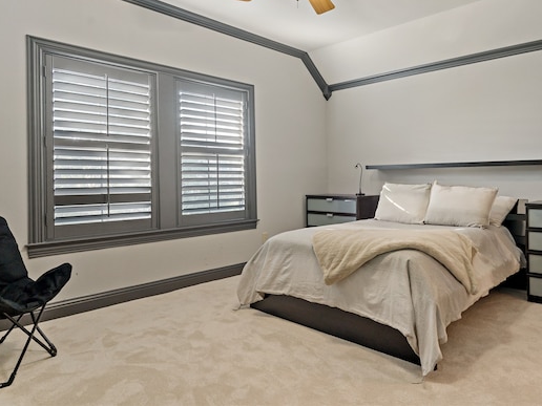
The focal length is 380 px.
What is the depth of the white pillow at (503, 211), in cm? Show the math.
Edges: (508, 196), (491, 225)
Actual span ≈ 31.2 cm
Span in pixels = √((508 − 491)² + (225 − 196)²) = 34 px
Depth = focal length × actual span ÷ span in pixels = 380 × 31.2 ÷ 34 = 348.7 cm
